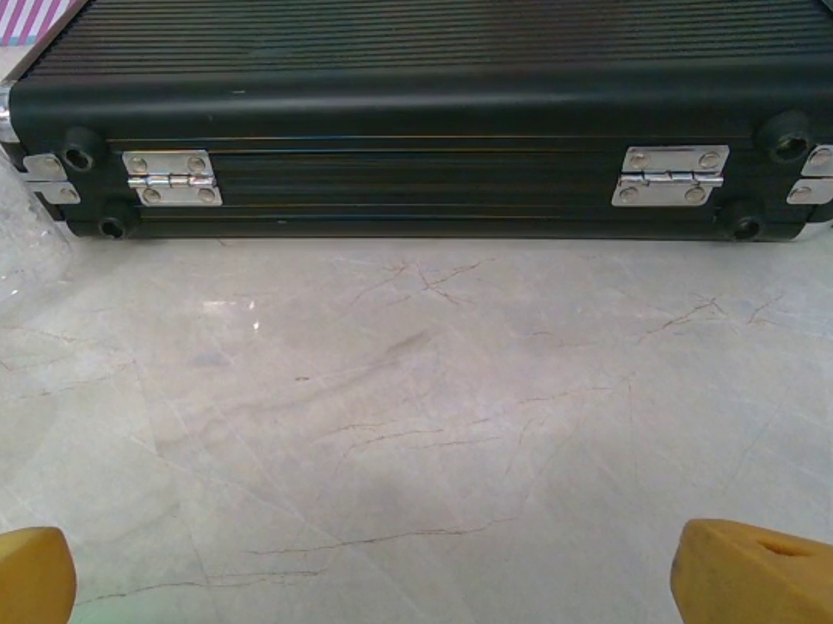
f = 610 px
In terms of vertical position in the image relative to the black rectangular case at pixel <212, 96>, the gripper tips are further down.
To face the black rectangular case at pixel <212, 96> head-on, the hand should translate 51 millimetres to the left and 54 millimetres up.
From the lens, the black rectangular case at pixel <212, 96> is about 196 millimetres away.
